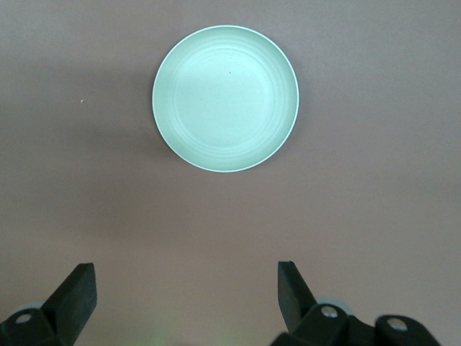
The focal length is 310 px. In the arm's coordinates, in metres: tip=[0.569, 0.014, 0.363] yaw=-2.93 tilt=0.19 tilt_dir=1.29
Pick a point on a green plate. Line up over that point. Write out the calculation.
Green plate: pixel (225, 98)
Where the gripper would land: (218, 130)
Gap right in the image ≈ 0.012 m
Gap up in the image ≈ 0.053 m
Image right, in the arm's axes = (cos(yaw), sin(yaw)) = (cos(-2.93), sin(-2.93)) = (-0.978, -0.210)
Image up, in the arm's axes = (-sin(yaw), cos(yaw)) = (0.210, -0.978)
Move = gap right × image right + gap up × image up = 0.012 × (-0.978, -0.210) + 0.053 × (0.210, -0.978) = (-0.001, -0.054) m
New position = tip + move = (0.569, 0.014) + (-0.001, -0.054) = (0.568, -0.040) m
Distance to move = √((-0.001)² + (-0.054)²) = 0.054 m
Lined up already (within 0.02 m)? 0.054 ≥ 0.02, so no
